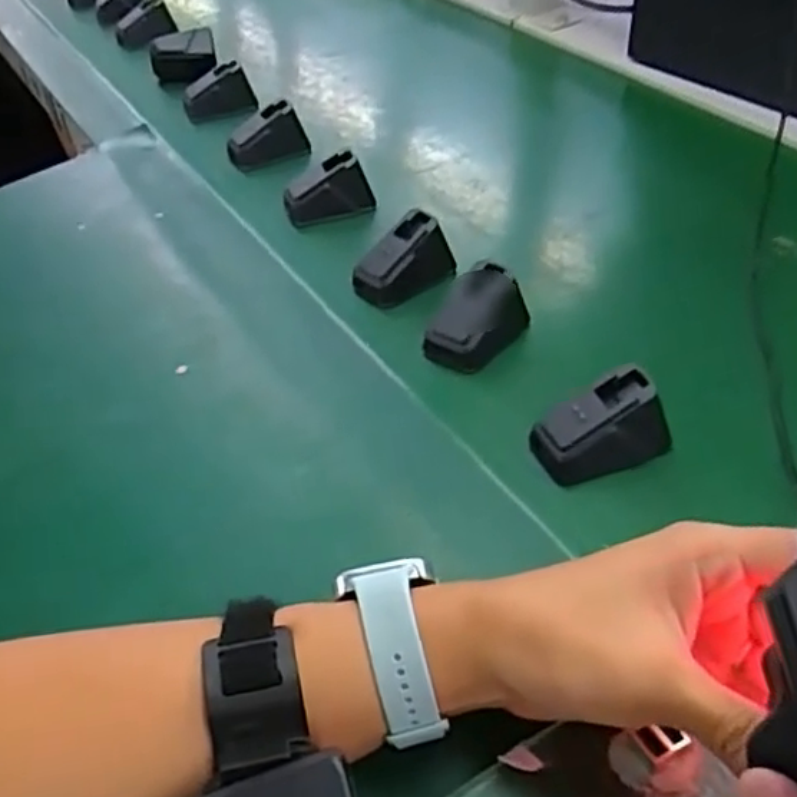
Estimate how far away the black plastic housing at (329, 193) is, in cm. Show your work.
Opposite edges: (284, 208), (366, 177)
True span ~ 6.7 cm
Span in pixels = sqrt((366 - 284)**2 + (208 - 177)**2) = 88 px
Focal length ~ 870 px
Depth = focal length * true span / span in pixels = 870 * 6.7 / 88 = 66.2 cm
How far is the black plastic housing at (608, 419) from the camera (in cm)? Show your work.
Opposite edges: (544, 470), (660, 399)
True span ~ 7.1 cm
Span in pixels = sqrt((660 - 544)**2 + (470 - 399)**2) = 136 px
Depth = focal length * true span / span in pixels = 870 * 7.1 / 136 = 45.4 cm
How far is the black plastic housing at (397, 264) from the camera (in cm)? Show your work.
Opposite edges: (352, 287), (445, 235)
True span ~ 7.1 cm
Span in pixels = sqrt((445 - 352)**2 + (287 - 235)**2) = 107 px
Depth = focal length * true span / span in pixels = 870 * 7.1 / 107 = 57.7 cm
